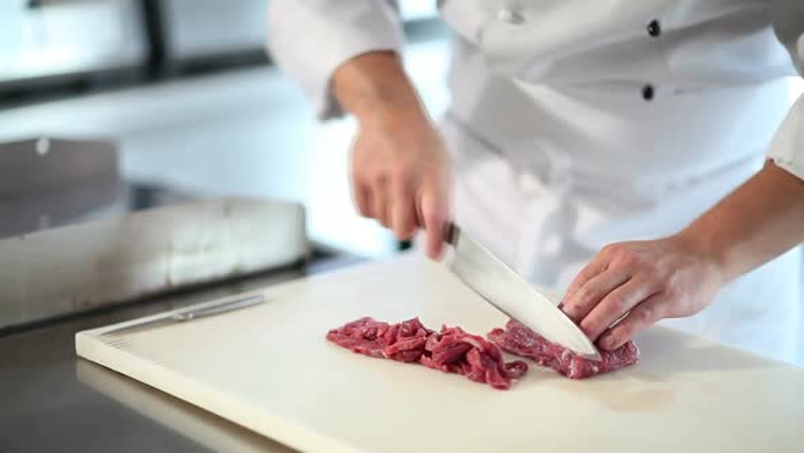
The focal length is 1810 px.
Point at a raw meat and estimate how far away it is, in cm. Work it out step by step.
Position in the image: (429, 349)
Opposite edges: (330, 330), (526, 370)
Size in the image = √((526 - 330)² + (370 - 330)²) = 200 px
Real size ≈ 16.2 cm
Depth = focal length × real size / size in the image = 1810 × 16.2 / 200 = 146.6 cm
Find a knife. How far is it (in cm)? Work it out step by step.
Position in the image: (188, 314)
Opposite edges: (102, 333), (263, 298)
Size in the image = √((263 - 102)² + (333 - 298)²) = 165 px
Real size ≈ 14.4 cm
Depth = focal length × real size / size in the image = 1810 × 14.4 / 165 = 158.0 cm
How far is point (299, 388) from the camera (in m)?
1.42
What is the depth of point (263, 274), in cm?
174.8
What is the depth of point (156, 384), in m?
1.45
